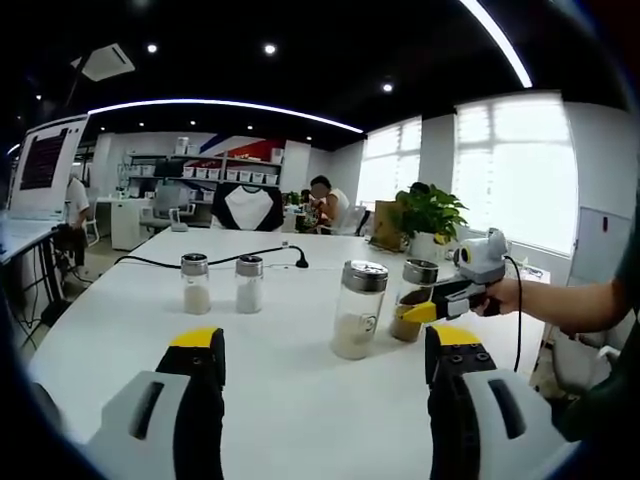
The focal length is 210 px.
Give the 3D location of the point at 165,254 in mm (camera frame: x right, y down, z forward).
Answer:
(-473, 49, 480)

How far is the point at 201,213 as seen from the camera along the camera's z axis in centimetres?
414.5

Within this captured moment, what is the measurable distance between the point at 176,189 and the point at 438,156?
395.6cm

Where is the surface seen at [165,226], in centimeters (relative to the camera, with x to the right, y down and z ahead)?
(-213.1, -14.9, 216.8)

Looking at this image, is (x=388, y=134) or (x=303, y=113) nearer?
(x=303, y=113)

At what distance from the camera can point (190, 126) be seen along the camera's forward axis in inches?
152.82

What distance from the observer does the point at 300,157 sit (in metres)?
5.120

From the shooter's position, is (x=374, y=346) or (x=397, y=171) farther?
(x=397, y=171)

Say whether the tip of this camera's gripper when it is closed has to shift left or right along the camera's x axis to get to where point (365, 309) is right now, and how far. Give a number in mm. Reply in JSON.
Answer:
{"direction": "right", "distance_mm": 45}

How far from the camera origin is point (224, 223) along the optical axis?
1.145 metres

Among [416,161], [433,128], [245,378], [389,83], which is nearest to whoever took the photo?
[245,378]

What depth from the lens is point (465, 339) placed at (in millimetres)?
81

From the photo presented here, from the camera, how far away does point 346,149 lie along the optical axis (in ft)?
16.273

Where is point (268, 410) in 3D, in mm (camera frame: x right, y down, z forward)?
(-54, 159, 139)

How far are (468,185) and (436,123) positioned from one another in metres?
1.106

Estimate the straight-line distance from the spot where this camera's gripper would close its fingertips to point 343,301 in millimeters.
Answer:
114

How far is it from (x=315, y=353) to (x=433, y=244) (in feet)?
2.726

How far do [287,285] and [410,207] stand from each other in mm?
751

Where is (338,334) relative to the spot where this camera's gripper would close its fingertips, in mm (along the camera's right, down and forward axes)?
(16, 68, 113)

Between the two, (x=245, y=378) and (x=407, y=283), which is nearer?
(x=245, y=378)

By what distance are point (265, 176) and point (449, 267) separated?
465.9 cm

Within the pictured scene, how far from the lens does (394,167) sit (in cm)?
344.1

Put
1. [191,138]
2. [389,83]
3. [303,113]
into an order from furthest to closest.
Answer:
[191,138]
[303,113]
[389,83]

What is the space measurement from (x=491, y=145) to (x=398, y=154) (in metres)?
1.786

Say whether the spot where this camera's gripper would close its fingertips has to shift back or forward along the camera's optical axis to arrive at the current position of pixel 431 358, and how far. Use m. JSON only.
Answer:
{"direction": "back", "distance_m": 0.041}

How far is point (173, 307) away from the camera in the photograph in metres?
0.260

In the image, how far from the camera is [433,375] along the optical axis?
72 mm
